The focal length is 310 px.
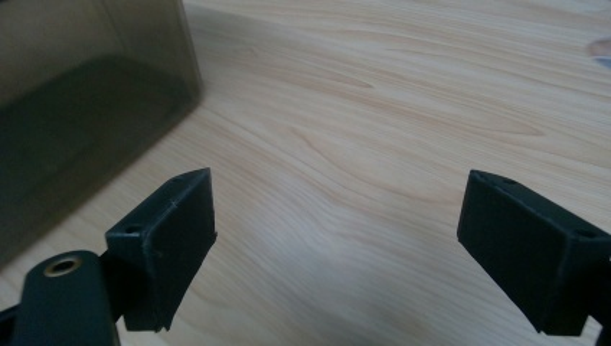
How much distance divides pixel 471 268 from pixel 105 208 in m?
0.17

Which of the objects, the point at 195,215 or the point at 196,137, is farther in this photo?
the point at 196,137

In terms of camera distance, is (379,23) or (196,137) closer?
(196,137)

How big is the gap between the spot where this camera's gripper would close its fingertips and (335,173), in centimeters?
4.8

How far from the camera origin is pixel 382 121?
182mm

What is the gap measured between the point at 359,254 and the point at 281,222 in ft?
0.12

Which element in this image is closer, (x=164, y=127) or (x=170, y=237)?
(x=170, y=237)

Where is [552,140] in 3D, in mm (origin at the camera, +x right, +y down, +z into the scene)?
(132, -17, 165)

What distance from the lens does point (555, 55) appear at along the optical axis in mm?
212

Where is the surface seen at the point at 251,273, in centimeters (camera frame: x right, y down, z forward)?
(-2.2, 4.2, 13.0)

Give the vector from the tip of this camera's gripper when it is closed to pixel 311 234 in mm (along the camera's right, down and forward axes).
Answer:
(-6, 21, 27)

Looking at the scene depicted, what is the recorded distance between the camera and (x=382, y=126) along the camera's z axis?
0.589 feet

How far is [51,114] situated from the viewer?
0.652 ft

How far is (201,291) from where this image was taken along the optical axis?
127mm

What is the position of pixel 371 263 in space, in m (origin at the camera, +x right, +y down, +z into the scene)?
(0.027, 0.038, 0.130)

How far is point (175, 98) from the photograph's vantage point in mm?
206

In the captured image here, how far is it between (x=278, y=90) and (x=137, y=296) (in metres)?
0.16

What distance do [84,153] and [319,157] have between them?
13.6 centimetres

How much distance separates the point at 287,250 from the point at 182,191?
0.217 feet

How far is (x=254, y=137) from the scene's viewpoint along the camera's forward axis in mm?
180

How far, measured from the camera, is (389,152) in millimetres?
167

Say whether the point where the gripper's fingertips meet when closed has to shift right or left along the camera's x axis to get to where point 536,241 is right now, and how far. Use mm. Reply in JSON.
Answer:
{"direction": "right", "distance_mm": 43}

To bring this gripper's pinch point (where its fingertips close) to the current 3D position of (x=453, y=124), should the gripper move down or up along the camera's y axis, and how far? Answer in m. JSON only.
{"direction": "up", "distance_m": 0.034}

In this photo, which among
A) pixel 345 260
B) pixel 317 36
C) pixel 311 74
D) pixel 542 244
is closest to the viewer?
pixel 542 244

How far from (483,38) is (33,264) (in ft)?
1.00

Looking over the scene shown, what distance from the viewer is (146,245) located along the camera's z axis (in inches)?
2.50

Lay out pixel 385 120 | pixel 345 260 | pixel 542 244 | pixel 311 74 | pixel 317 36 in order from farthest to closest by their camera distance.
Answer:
pixel 317 36 > pixel 311 74 > pixel 385 120 > pixel 345 260 > pixel 542 244
